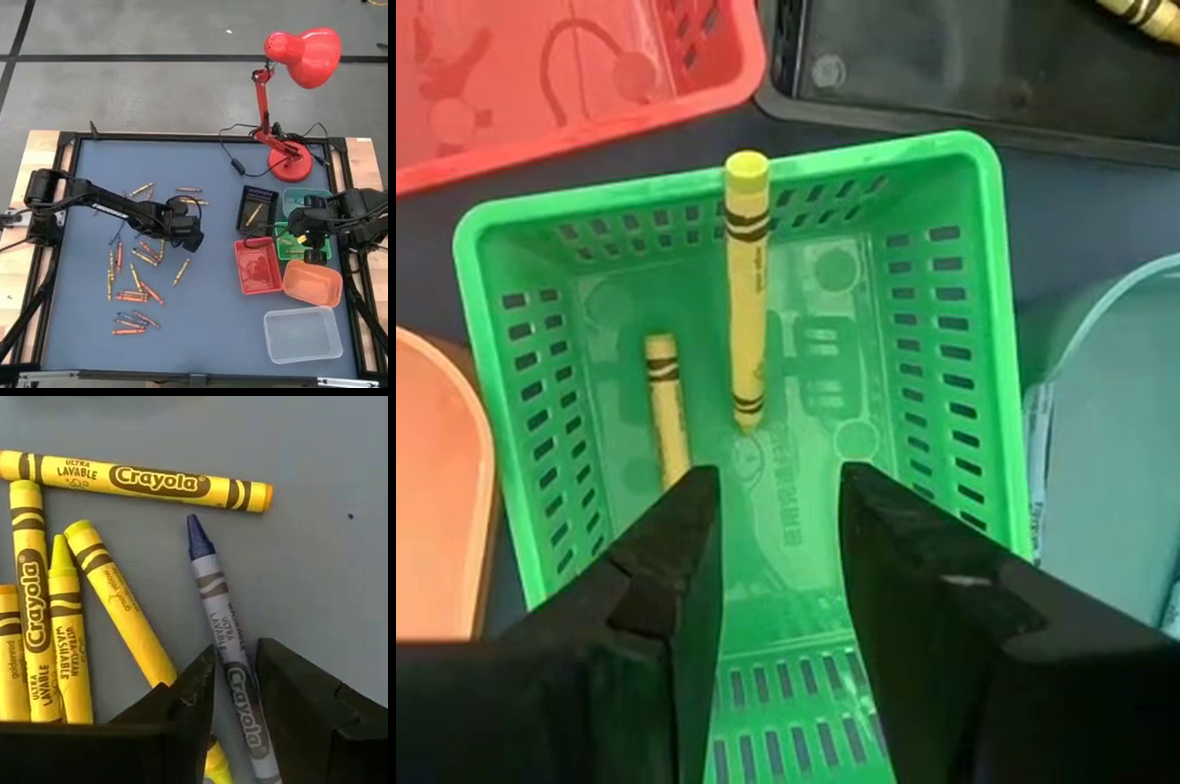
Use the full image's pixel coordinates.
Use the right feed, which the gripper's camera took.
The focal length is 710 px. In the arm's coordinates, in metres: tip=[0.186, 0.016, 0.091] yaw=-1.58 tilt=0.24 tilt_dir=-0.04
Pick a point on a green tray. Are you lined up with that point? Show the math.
Green tray: at (523, 327)
Spot straight below the gripper: (746, 419)
Gap right in the picture ≈ -0.053 m
Gap up in the picture ≈ 0.025 m
Picture right, in the arm's axes = (cos(yaw), sin(yaw)) = (cos(-1.58), sin(-1.58)) = (-0.009, -1.000)
Picture up, in the arm's axes = (-sin(yaw), cos(yaw)) = (1.000, -0.009)
Move = gap right * picture right + gap up * picture up = -0.053 * (-0.009, -1.000) + 0.025 * (1.000, -0.009) = (0.025, 0.053) m
Goal = tip + move = (0.186, 0.016) + (0.025, 0.053) = (0.211, 0.069) m
Distance to move = sqrt(0.025^2 + 0.053^2) = 0.059 m
Lined up (within 0.02 m)? 0.059 >= 0.02, so no
